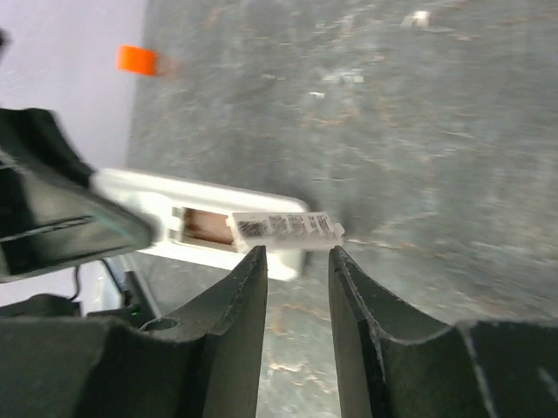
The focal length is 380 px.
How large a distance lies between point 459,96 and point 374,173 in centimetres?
5.4

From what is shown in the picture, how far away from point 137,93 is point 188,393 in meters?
0.591

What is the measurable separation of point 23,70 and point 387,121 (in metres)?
0.608

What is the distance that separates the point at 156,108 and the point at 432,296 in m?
0.439

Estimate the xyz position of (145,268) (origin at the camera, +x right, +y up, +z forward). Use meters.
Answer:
(-0.177, -0.080, 0.513)

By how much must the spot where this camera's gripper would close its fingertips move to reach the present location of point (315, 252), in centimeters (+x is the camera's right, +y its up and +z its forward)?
(1.4, -0.9, 7.3)

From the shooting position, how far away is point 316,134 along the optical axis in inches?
8.89

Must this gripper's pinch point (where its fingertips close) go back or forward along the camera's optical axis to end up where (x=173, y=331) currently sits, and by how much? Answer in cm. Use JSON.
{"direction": "back", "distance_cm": 8.1}

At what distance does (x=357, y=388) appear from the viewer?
0.248 ft

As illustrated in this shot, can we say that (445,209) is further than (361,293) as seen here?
Yes

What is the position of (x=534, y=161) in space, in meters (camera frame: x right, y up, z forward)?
(0.089, 0.017, 0.126)

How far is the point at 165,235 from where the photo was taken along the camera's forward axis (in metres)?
0.222

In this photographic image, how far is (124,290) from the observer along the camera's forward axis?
0.562 meters

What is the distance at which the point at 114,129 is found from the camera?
26.41 inches

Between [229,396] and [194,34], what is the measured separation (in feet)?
1.296

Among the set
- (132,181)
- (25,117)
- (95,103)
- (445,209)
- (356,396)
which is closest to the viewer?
(356,396)

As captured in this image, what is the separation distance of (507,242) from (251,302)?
0.319ft

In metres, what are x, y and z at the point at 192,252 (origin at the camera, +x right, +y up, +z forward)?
(-0.050, -0.026, 0.224)

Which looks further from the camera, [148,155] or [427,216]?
[148,155]

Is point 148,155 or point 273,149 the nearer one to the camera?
point 273,149

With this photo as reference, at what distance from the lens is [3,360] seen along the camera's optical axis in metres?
0.034

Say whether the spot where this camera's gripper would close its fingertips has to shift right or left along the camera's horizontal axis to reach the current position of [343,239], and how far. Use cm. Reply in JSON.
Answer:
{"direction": "right", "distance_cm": 2.7}

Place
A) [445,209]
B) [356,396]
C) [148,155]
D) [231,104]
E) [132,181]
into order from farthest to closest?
1. [148,155]
2. [231,104]
3. [132,181]
4. [445,209]
5. [356,396]

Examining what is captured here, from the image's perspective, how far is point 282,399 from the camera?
245 millimetres

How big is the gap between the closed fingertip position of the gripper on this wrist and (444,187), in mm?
67

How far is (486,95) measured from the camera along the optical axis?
0.461ft

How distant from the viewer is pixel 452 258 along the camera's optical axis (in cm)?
15.0
